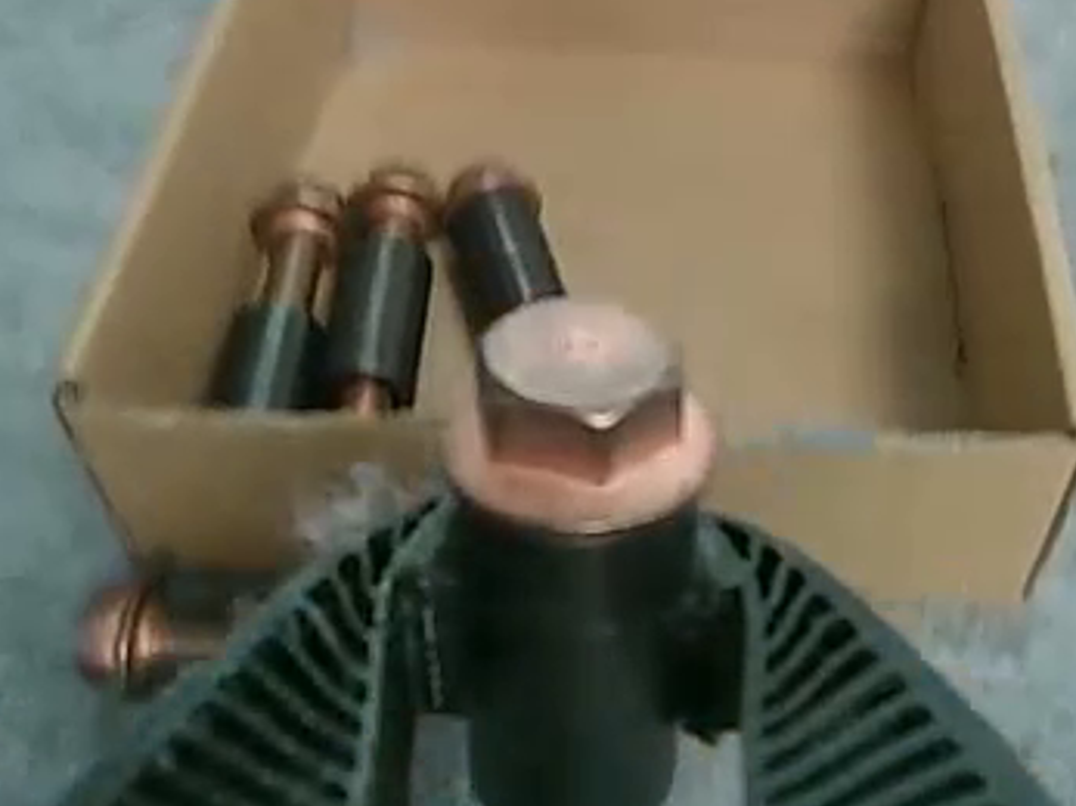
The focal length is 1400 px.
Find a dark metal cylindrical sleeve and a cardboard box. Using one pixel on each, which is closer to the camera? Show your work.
Dark metal cylindrical sleeve: pixel (386, 265), depth: about 26.8 cm
Cardboard box: pixel (751, 79), depth: about 33.6 cm
Compare the depths: 26.8 < 33.6
Answer: dark metal cylindrical sleeve
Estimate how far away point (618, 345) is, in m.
0.107
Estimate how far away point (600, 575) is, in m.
0.104
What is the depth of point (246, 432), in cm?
20.3
